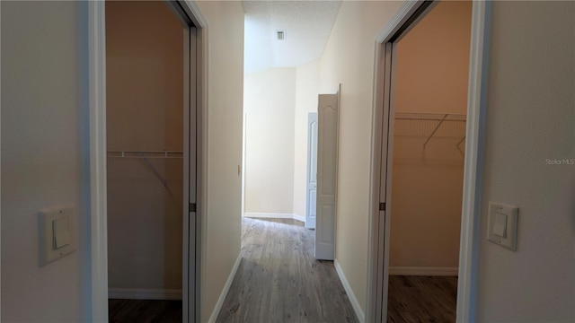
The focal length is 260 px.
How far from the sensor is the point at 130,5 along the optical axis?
230cm

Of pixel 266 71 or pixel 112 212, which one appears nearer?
pixel 112 212

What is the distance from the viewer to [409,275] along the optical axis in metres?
3.00

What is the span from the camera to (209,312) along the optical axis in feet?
6.26

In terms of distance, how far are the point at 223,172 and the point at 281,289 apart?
1.32m

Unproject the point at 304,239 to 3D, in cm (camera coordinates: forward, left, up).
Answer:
(418, -26, -124)

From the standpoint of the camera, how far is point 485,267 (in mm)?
791

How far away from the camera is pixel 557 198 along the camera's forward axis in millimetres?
607

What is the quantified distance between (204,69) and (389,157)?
4.48 feet

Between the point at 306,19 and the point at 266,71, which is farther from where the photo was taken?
the point at 266,71

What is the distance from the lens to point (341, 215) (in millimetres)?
2967

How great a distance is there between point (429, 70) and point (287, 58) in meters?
2.62

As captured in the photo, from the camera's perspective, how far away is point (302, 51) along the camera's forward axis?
14.6 feet

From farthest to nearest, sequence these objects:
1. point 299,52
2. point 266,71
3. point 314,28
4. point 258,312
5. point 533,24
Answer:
point 266,71, point 299,52, point 314,28, point 258,312, point 533,24

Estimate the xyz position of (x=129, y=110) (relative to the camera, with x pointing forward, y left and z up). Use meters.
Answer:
(2.31, 1.39, 0.45)

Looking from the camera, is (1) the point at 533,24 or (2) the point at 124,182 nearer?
(1) the point at 533,24

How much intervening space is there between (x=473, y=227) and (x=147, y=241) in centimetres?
248

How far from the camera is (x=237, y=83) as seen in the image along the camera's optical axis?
284 cm

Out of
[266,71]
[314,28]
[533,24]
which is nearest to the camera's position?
[533,24]

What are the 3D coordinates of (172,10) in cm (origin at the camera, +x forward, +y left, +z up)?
(141, 62, 81)

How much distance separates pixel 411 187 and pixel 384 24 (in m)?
1.90

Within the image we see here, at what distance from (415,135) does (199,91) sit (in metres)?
2.35

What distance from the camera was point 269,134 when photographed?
5.35 meters
